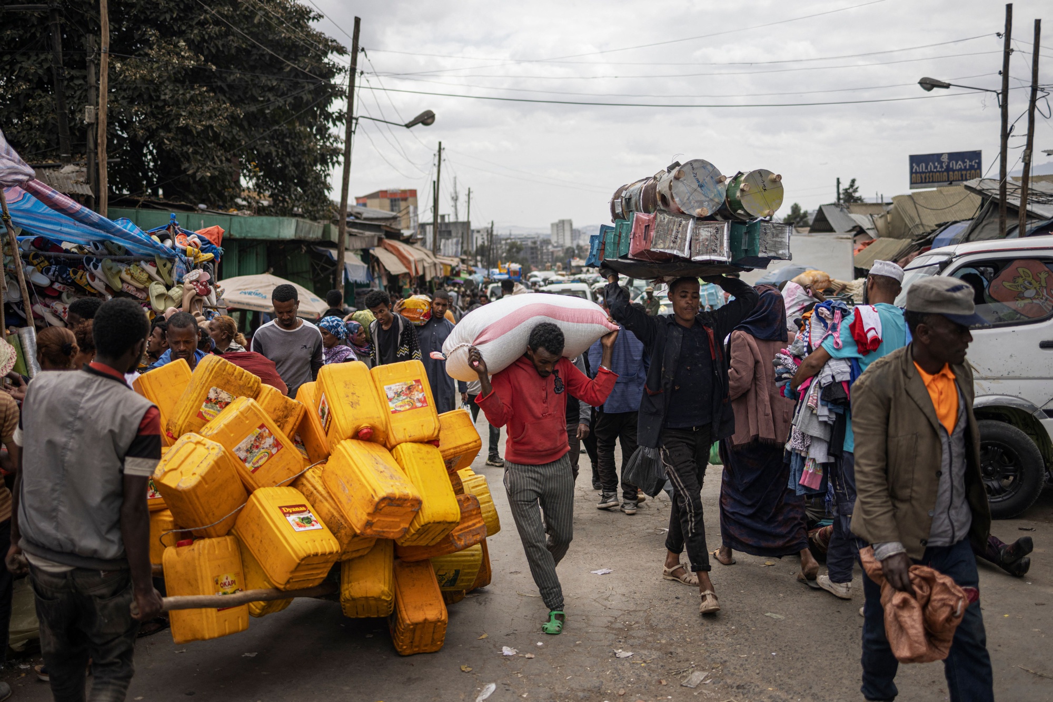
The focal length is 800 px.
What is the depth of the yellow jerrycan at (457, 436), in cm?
425.8
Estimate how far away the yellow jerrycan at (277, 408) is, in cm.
412.1
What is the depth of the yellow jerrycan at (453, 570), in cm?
437.1
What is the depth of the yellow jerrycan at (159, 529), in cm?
391.4
